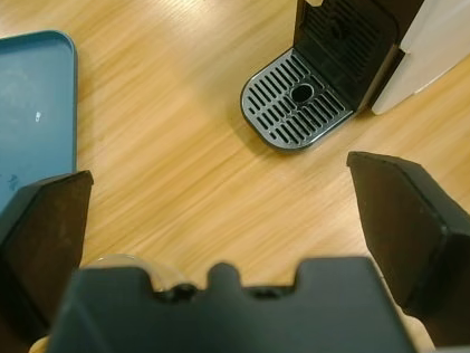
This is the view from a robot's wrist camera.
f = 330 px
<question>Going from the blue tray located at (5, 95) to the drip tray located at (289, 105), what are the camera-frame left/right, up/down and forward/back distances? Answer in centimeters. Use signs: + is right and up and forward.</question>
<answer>[29.8, -3.0, -7.0]</answer>
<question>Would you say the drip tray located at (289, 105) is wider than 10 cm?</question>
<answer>no</answer>
